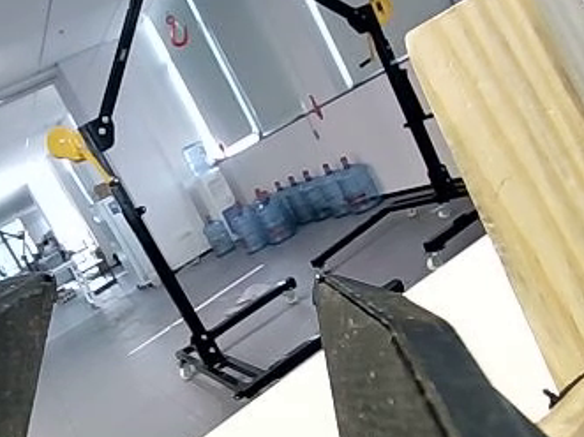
The camera is separated from the surface at (570, 87) by 139 mm.
The camera sees the surface at (583, 145) at a depth of 139 mm.
From the surface at (577, 312) to the surface at (583, 145) it is 42 mm.
The surface at (9, 422) is at a depth of 72 mm.
distance from the surface at (553, 295) to the surface at (565, 185) is roughly 29 mm
